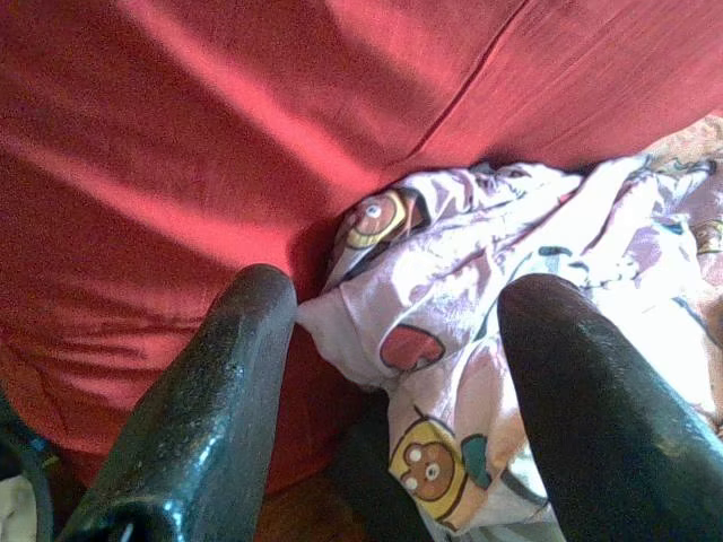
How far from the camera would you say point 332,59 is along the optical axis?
190 millimetres

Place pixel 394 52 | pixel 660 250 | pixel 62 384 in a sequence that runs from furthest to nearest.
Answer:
pixel 660 250
pixel 62 384
pixel 394 52

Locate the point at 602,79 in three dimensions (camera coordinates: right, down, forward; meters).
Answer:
(0.194, -0.156, 0.365)

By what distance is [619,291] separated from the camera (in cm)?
48.5

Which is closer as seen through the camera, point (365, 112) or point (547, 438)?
point (547, 438)

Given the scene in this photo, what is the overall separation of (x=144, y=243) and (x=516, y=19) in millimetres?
226

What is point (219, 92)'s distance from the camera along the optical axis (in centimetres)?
17.4

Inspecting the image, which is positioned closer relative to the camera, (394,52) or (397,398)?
(394,52)

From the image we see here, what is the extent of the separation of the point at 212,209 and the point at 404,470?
0.886ft

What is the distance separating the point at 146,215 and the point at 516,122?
305 millimetres

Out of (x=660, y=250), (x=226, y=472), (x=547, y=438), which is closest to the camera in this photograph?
(x=226, y=472)

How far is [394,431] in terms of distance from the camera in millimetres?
413

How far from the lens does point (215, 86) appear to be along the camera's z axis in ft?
0.56

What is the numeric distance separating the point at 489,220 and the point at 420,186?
0.273 ft

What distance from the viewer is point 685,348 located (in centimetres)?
42.0

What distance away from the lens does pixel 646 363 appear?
0.225 ft

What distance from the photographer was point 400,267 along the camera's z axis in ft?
1.28

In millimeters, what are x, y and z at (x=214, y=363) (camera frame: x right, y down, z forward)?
(-22, 13, 66)

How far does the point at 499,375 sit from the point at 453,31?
281 mm

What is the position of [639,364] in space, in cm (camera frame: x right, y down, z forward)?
(4.2, 1.4, 6.8)

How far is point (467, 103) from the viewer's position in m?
0.28

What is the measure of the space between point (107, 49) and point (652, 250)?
59.9 centimetres

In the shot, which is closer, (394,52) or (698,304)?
(394,52)
